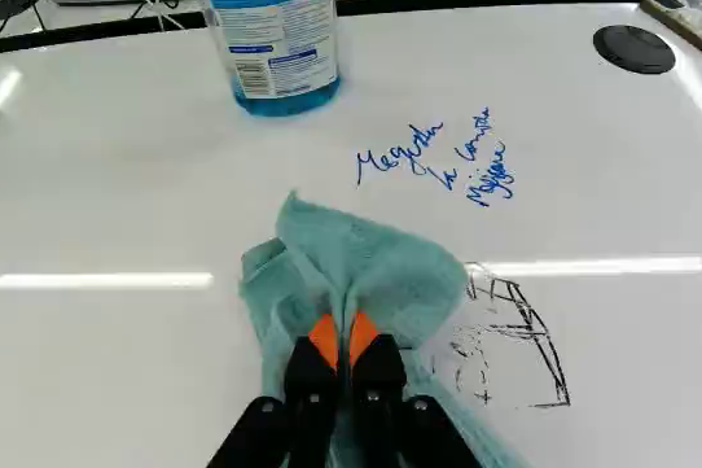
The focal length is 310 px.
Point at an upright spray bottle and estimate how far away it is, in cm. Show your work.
Location: (277, 42)
Opposite edges: (216, 34), (337, 30)
Apparent size = √((337 − 216)² + (34 − 30)²) = 121 px
Actual size ≈ 10.1 cm
Distance = focal length × actual size / apparent size = 310 × 10.1 / 121 = 25.9 cm
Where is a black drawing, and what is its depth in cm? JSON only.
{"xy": [548, 359], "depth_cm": 21.1}
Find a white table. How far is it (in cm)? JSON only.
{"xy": [109, 186], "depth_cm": 28.9}
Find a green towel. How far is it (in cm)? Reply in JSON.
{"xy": [369, 262], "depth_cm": 18.0}
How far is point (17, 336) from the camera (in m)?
0.233
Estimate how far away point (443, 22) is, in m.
0.371
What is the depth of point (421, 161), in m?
0.287
